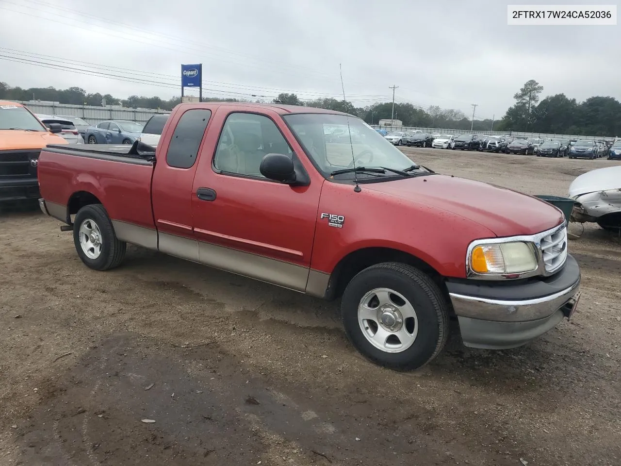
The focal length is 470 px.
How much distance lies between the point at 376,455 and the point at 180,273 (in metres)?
3.63

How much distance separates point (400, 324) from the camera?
11.2 ft

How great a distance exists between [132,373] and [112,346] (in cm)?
50

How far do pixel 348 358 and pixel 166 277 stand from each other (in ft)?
8.86

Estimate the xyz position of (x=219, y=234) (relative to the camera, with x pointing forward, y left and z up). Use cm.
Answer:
(424, 82, -1)

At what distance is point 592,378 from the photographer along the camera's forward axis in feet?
11.6

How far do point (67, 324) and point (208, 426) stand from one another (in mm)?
2072

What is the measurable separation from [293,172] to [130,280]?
274cm

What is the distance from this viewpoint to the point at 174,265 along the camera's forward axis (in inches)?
233

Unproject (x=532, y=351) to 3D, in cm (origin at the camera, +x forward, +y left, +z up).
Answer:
(392, -184, -98)

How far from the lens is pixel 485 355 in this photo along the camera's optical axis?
12.6 ft

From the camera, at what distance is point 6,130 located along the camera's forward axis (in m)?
8.88

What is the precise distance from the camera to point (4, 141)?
8312 millimetres

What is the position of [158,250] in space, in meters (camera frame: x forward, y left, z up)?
(4.94, 1.59, -0.19)

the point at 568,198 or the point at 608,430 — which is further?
the point at 568,198

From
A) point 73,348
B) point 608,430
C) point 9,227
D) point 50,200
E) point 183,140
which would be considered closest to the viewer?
point 608,430

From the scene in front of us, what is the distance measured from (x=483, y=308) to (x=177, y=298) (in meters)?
3.10

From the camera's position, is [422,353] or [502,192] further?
[502,192]

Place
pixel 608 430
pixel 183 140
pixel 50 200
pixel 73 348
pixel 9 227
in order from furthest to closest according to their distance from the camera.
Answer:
pixel 9 227
pixel 50 200
pixel 183 140
pixel 73 348
pixel 608 430

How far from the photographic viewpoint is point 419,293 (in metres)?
3.21

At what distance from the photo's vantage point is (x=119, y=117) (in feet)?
138

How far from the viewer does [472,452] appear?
8.82 feet
